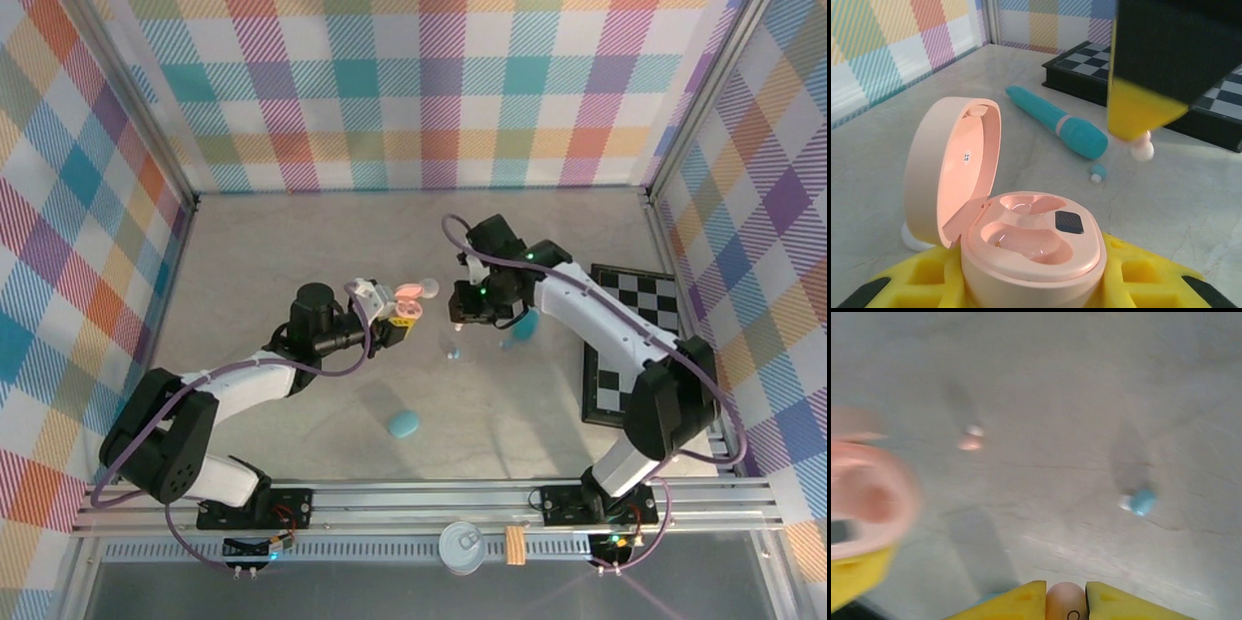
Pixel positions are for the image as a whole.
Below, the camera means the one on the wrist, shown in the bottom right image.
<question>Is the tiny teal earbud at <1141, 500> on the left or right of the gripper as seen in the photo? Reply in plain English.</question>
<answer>From the hand's current position, the tiny teal earbud at <1141, 500> is to the right.</answer>
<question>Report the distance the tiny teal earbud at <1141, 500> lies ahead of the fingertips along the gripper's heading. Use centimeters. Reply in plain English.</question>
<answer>Along the tool axis, the tiny teal earbud at <1141, 500> sits beyond the tool tip by 13cm.</answer>
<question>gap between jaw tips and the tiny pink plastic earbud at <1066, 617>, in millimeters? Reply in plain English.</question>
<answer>Right now, the tiny pink plastic earbud at <1066, 617> is 10mm from the gripper tips.</answer>
